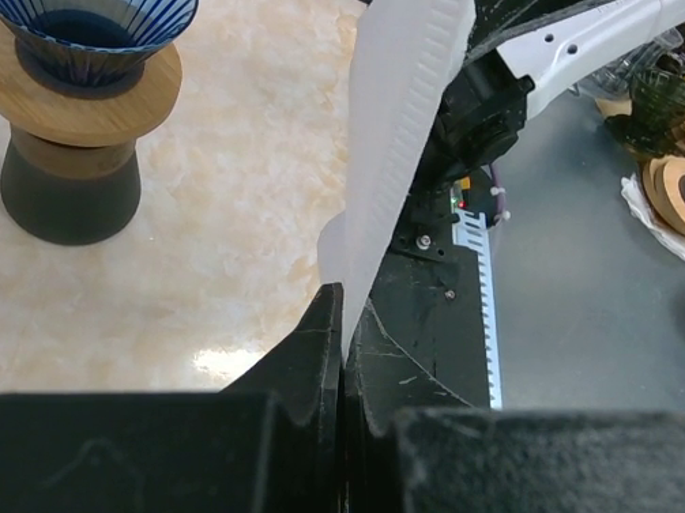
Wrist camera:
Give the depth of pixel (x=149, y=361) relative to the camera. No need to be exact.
Pixel (x=149, y=361) sits about 355 mm away.
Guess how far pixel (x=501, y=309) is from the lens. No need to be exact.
504 mm or so.
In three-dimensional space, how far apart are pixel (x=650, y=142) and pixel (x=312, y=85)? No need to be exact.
Somewhere around 484 mm.
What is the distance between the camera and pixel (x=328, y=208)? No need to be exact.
The depth is 476 mm.
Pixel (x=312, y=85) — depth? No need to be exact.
Depth: 536 mm.
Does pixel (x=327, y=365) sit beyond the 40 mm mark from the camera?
Yes.
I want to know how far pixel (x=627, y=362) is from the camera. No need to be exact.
The camera is 541 mm from pixel (x=627, y=362).
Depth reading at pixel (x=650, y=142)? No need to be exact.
It's 715 mm away.
